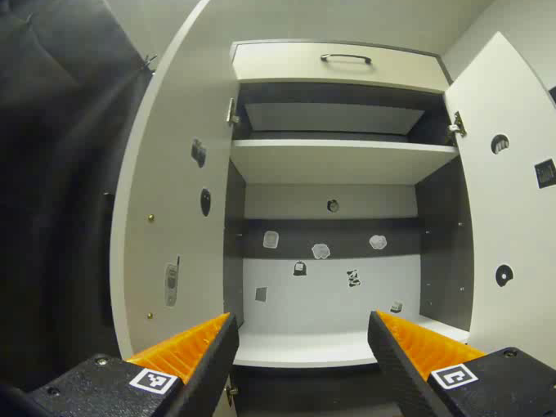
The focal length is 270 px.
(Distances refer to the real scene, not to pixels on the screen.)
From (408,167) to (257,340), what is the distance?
0.522m

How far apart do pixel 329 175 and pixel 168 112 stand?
432mm

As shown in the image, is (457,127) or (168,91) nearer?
(168,91)

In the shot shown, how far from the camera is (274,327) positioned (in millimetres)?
575

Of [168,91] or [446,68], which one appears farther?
[446,68]

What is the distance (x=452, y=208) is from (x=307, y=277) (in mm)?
385

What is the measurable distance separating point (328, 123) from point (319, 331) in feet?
1.936

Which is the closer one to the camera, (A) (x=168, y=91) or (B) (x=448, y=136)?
(A) (x=168, y=91)

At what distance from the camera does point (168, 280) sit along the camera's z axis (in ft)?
0.745

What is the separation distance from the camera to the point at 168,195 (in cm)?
23.5

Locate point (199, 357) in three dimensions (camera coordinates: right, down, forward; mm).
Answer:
(-40, 82, 103)

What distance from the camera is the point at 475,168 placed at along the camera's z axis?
349 millimetres

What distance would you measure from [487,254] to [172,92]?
19.64 inches

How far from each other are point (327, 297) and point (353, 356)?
0.254 meters

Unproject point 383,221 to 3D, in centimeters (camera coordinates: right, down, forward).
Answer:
(26.7, 4.1, 62.8)

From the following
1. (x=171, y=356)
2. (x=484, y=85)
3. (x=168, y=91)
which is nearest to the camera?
(x=171, y=356)

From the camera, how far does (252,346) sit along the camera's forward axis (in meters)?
0.421

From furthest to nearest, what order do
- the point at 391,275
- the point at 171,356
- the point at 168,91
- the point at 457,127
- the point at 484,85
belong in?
the point at 391,275
the point at 457,127
the point at 484,85
the point at 168,91
the point at 171,356

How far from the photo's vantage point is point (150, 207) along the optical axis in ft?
0.664

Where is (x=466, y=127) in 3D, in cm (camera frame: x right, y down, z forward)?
(33.7, -16.4, 36.0)

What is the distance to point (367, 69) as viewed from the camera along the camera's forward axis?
43.5cm

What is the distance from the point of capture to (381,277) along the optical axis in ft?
1.985

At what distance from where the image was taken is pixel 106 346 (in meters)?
0.505
